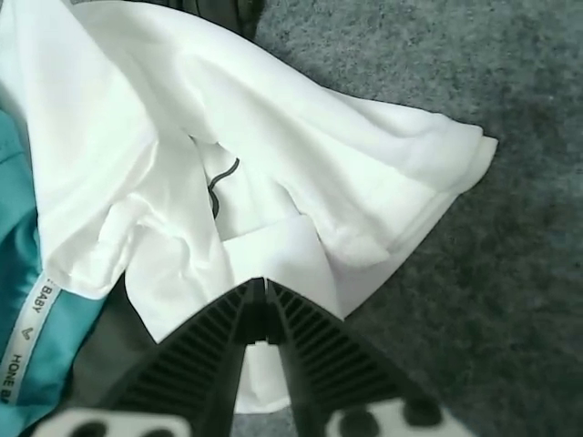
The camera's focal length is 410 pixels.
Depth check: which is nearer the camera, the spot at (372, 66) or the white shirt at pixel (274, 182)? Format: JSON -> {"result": "white shirt at pixel (274, 182)"}
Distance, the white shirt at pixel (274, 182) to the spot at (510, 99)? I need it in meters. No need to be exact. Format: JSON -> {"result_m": 0.10}
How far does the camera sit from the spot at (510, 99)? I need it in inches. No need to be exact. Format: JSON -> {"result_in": 6}
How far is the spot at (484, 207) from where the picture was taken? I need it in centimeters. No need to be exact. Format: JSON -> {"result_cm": 16}
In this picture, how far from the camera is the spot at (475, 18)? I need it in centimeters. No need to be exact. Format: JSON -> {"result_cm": 18}
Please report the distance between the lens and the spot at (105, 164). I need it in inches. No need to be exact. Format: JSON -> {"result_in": 6}
